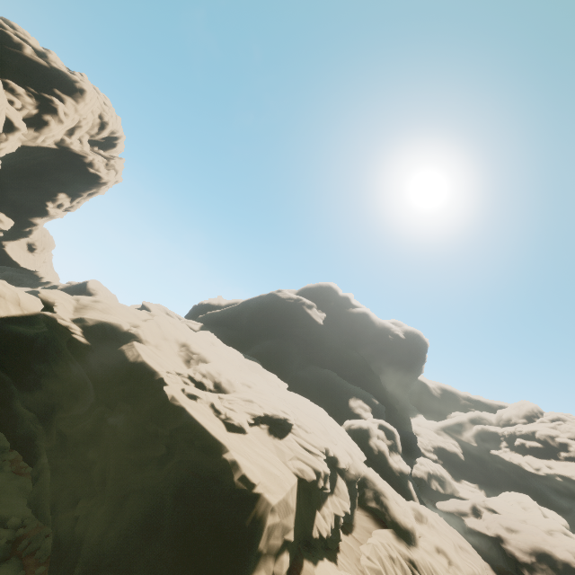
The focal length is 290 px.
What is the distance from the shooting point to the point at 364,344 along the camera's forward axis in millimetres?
64500

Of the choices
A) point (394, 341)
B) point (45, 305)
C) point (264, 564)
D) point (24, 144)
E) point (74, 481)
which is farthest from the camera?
point (394, 341)

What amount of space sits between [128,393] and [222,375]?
6451 millimetres

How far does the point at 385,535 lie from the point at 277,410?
12626 millimetres

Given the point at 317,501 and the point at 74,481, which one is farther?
the point at 317,501

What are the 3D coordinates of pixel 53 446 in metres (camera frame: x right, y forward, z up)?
(-13.33, 16.38, -9.08)

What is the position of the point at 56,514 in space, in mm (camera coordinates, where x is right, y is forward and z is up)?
(-10932, 13586, -10720)

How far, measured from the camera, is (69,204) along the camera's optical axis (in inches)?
2434

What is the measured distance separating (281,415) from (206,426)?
20.5 feet

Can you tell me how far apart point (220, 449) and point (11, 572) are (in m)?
12.4

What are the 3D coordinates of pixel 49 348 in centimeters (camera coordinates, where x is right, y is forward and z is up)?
(-1621, 1961, -414)

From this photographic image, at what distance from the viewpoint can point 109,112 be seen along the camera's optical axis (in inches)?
2172

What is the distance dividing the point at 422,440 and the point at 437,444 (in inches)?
160

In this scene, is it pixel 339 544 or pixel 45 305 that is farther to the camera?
pixel 45 305

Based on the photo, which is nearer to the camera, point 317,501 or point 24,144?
point 317,501

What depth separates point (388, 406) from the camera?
54.0 meters

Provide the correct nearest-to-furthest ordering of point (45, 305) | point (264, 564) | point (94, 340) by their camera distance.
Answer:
1. point (264, 564)
2. point (94, 340)
3. point (45, 305)

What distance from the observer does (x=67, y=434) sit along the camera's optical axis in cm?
1609

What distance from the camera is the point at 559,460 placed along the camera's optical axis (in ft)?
165

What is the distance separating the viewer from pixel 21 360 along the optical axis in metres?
19.0

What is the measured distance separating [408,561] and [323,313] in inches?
1757

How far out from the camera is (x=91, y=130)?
53.5m

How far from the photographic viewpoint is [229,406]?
61.6 ft
